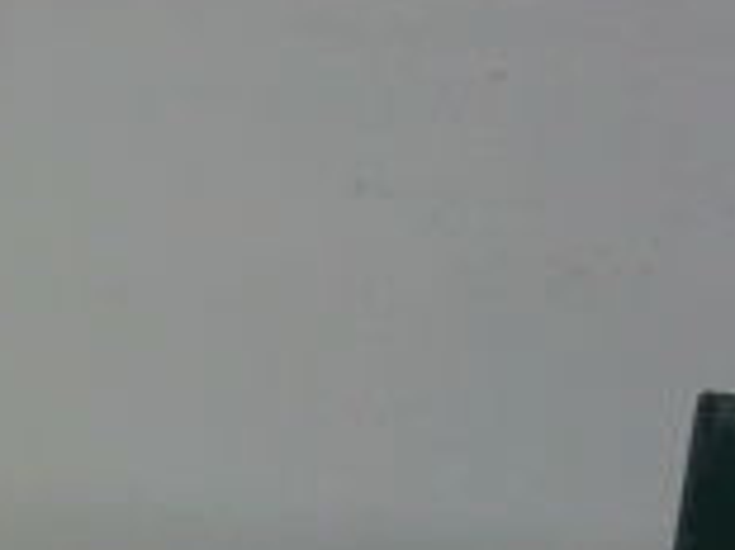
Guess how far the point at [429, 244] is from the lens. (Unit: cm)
The point at [429, 244] sits about 22.8 cm away.

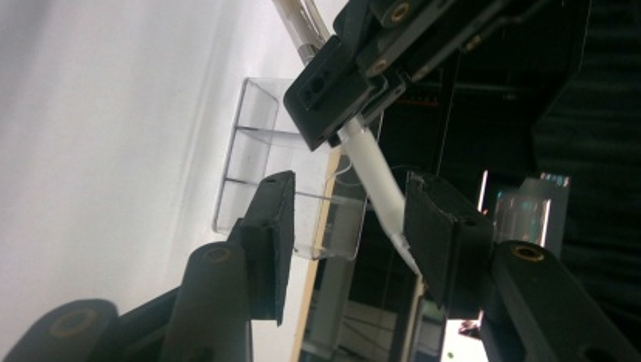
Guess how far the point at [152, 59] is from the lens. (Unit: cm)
The point at [152, 59] sits about 19.0 cm away.

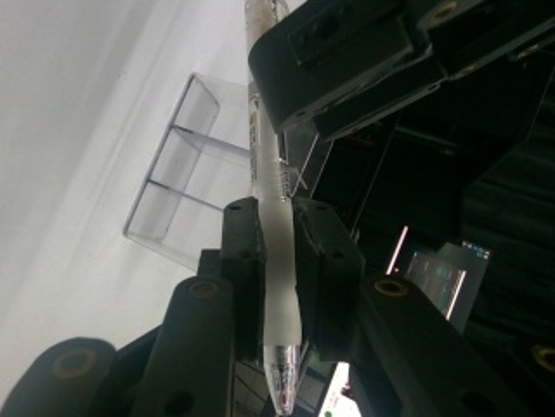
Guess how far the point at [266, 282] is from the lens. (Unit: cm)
The point at [266, 282] sits about 8.5 cm away.

